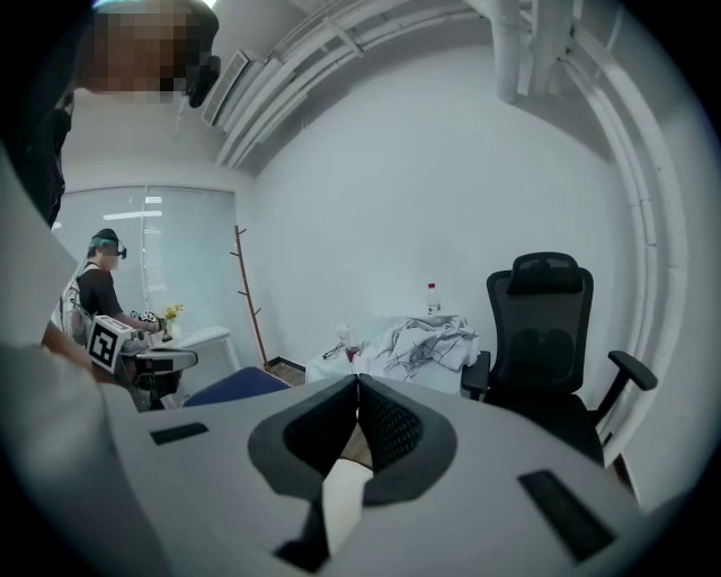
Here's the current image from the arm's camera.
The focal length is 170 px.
### Depth check: is the point at (239, 353) in front of the point at (506, 196) from the camera's point of view? Return a boolean.
false

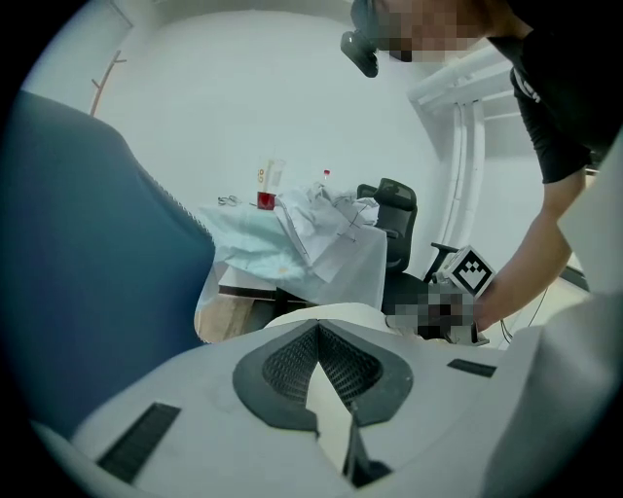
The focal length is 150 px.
### Depth check: is the point at (332, 219) in front of the point at (387, 132) from the camera's point of view? Return a boolean.
true

